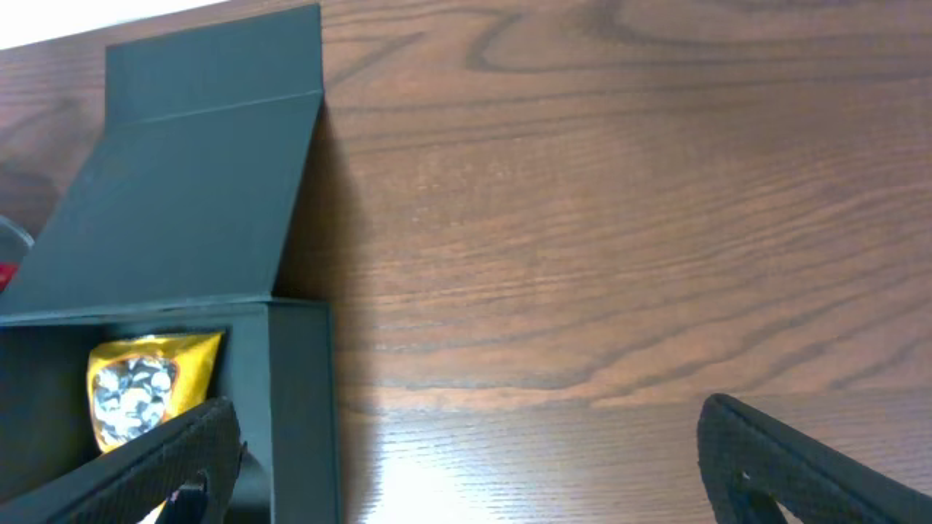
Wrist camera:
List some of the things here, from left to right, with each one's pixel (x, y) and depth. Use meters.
- yellow snack packet: [134, 386], 0.330 m
- dark green box: [178, 217], 0.323 m

